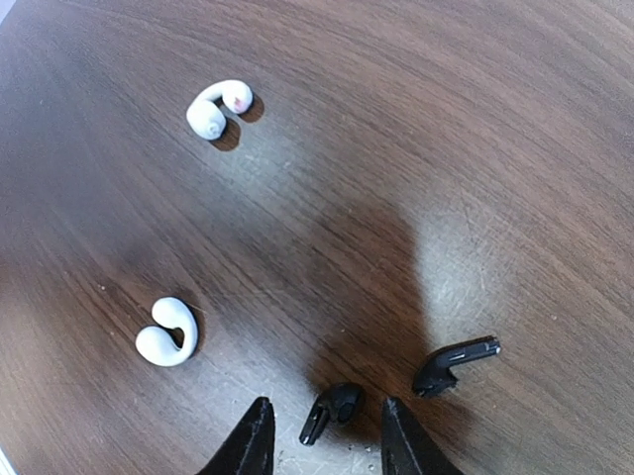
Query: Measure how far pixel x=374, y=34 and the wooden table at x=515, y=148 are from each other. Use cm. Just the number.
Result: 7.4
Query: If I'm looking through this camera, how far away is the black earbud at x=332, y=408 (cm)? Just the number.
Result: 10.6
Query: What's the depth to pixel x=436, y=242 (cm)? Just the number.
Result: 10.8
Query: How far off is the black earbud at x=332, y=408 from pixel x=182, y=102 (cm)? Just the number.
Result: 14.5
